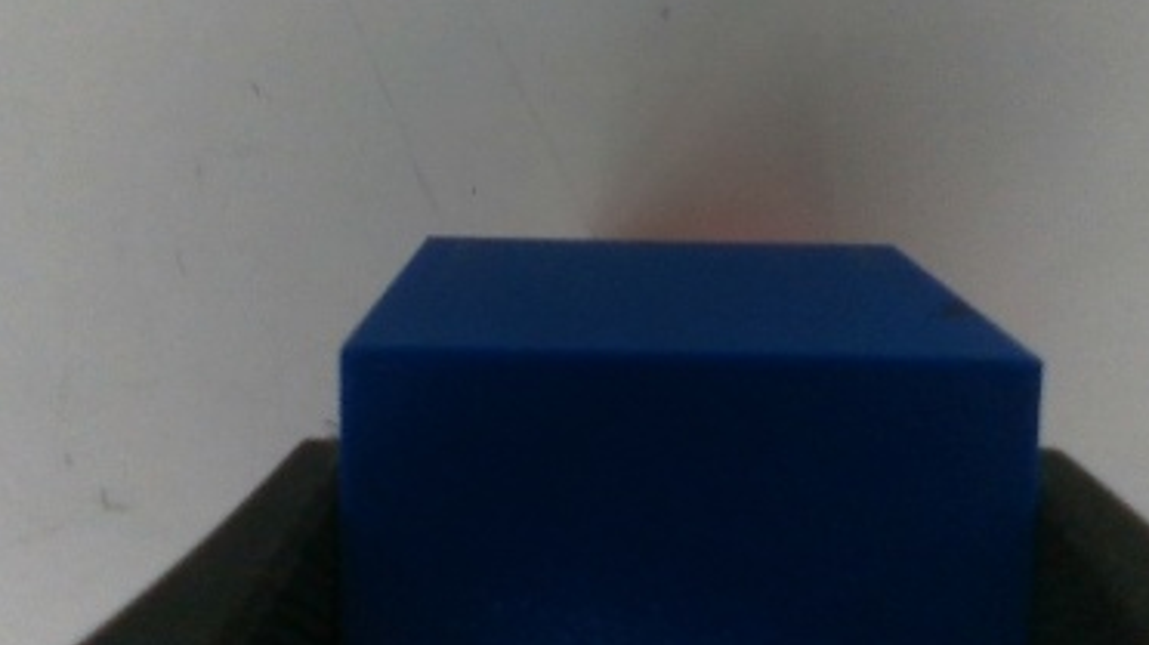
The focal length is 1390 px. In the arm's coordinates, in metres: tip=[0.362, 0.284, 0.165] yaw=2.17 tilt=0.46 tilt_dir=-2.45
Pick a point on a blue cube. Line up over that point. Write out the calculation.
Blue cube: at (690, 449)
Going straight down, the gripper lands at: (655, 577)
Offset right in the image ≈ 0.003 m
Offset up in the image ≈ 0.011 m
Image right, in the arm's axes = (cos(yaw), sin(yaw)) = (cos(2.17), sin(2.17)) = (-0.564, 0.826)
Image up, in the arm's axes = (-sin(yaw), cos(yaw)) = (-0.826, -0.564)
Move = offset right * image right + offset up * image up = 0.003 * (-0.564, 0.826) + 0.011 * (-0.826, -0.564) = (-0.011, -0.004) m
New position = tip + move = (0.362, 0.284) + (-0.011, -0.004) = (0.351, 0.280) m
Distance to move = sqrt((-0.011)^2 + (-0.004)^2) = 0.012 m
Lined up before moving (within 0.02 m)? 0.012 < 0.02, so yes
